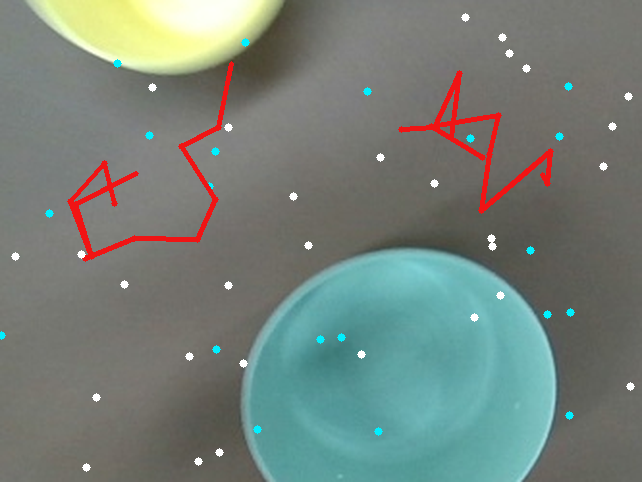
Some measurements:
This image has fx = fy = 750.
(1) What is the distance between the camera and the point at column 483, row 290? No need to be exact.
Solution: 30 cm
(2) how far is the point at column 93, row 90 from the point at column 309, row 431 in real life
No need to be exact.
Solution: 16 cm
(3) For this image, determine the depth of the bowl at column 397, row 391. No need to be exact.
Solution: 32 cm
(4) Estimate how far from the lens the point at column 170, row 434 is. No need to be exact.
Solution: 32 cm
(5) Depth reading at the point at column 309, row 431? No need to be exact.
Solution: 32 cm
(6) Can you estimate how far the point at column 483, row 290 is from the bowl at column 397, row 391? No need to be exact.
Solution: 6 cm
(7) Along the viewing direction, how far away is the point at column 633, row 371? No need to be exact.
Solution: 32 cm
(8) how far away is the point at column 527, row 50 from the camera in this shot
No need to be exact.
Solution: 29 cm
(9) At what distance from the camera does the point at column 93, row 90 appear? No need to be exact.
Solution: 29 cm
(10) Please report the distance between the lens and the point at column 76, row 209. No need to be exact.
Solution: 30 cm
